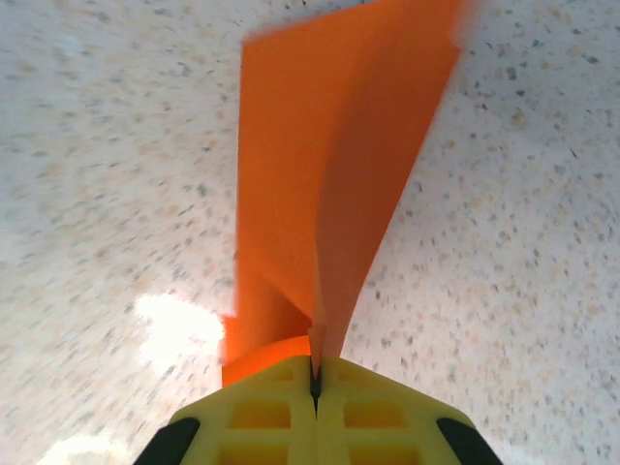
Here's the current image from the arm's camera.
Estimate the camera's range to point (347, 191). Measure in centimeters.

Around 15 cm

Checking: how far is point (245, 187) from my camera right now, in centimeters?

Around 15 cm

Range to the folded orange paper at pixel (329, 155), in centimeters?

Around 15 cm

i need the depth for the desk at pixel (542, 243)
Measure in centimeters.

Around 15 cm

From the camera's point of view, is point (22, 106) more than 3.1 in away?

Yes

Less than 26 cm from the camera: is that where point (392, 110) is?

Yes

